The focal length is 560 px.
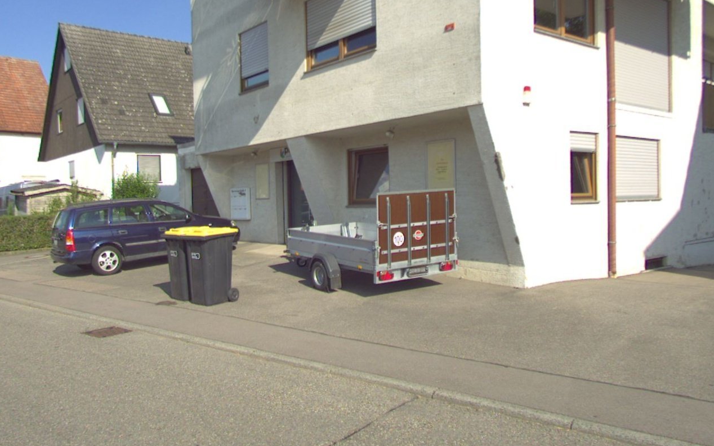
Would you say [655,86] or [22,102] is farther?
[22,102]

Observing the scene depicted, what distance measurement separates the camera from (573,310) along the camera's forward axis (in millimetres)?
7544

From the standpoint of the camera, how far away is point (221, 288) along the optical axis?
26.0 ft

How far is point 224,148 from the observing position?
1332 centimetres

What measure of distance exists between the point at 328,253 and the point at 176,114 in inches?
766

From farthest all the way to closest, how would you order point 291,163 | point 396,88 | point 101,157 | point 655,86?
point 101,157
point 291,163
point 655,86
point 396,88

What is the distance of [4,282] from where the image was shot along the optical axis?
1096cm

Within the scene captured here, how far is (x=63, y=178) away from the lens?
27.1 metres

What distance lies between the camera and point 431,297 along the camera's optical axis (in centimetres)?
837

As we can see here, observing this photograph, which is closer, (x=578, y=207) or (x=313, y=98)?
(x=578, y=207)

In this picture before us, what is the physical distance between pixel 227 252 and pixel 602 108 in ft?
22.6

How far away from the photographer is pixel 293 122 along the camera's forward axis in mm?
11299

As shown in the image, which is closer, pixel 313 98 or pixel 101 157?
pixel 313 98

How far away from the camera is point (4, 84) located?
3814 centimetres

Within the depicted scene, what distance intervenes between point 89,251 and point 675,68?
12.5m

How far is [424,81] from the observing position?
877 centimetres

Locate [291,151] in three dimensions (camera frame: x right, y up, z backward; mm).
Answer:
(-1372, 1445, -11545)

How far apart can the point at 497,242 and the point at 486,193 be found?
0.78m

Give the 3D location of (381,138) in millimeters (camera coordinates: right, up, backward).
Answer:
(448, 1581, -10881)

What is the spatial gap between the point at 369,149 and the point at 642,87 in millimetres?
5255

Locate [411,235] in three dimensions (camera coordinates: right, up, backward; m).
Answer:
(0.77, -0.18, -8.28)

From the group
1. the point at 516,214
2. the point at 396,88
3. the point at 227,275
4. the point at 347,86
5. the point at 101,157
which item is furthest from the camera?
the point at 101,157

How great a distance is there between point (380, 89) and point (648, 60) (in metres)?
5.76
